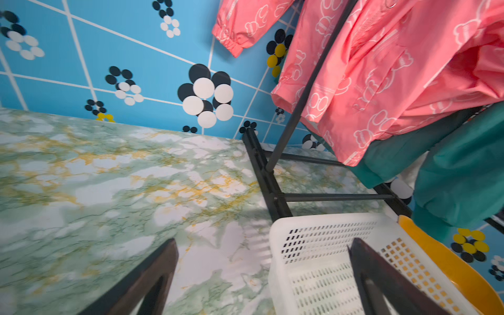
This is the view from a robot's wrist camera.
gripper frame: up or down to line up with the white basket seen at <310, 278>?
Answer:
Down.
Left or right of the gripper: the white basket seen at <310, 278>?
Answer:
Right.
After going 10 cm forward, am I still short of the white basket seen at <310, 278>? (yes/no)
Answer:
Yes.
